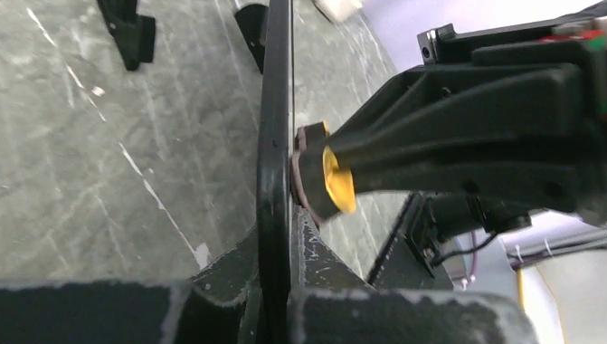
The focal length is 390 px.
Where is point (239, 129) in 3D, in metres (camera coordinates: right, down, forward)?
(-0.056, -0.037, 0.341)

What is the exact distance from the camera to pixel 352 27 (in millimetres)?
654

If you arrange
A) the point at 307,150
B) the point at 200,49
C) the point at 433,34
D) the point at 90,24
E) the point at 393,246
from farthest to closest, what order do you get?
the point at 393,246
the point at 200,49
the point at 90,24
the point at 433,34
the point at 307,150

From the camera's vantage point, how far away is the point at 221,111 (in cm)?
33.3

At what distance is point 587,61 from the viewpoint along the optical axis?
123mm

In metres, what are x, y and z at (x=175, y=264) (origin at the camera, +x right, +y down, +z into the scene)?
(-0.081, 0.058, 0.246)

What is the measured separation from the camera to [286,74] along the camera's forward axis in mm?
96

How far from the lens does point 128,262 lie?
0.226 metres

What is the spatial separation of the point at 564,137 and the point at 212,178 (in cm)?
22.9

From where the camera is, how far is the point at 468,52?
0.187m

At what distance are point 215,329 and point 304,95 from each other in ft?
1.361

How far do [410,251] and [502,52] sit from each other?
370 millimetres

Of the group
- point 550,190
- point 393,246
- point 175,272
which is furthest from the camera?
point 393,246

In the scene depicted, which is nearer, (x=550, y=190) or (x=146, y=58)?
(x=550, y=190)

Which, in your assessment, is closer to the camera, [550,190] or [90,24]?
[550,190]

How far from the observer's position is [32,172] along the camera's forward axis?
206 mm

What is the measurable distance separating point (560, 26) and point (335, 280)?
124 mm

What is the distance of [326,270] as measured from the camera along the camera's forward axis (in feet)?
0.283

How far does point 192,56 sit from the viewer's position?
1.091 feet

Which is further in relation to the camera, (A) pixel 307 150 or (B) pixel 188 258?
(B) pixel 188 258

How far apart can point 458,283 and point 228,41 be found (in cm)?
44.5

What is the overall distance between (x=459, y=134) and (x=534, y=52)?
3.8 cm

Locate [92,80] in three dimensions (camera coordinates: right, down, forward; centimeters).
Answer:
(-13.7, -6.0, 25.3)
